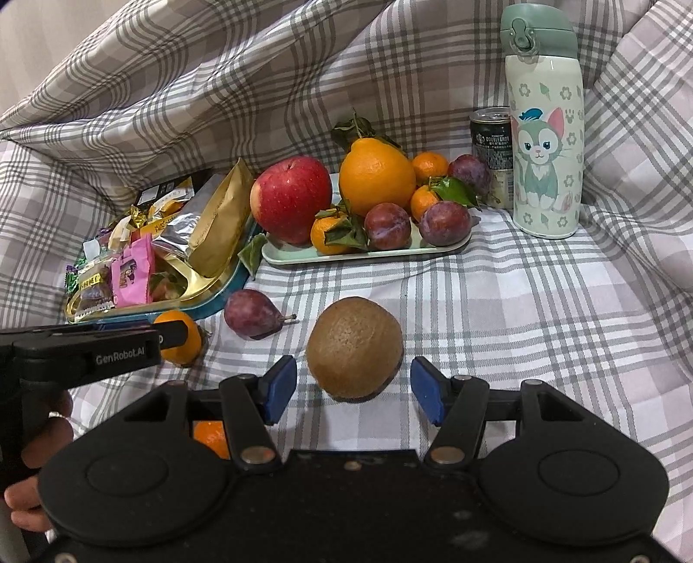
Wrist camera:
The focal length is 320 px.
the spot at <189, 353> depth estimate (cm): 22.3
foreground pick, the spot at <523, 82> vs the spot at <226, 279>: spot at <523, 82>
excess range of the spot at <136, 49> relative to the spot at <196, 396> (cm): 13.7
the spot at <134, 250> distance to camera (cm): 28.1
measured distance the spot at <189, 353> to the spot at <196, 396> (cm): 16.1
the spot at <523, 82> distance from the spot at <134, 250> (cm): 38.3
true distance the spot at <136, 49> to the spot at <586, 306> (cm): 49.2
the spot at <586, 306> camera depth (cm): 18.8
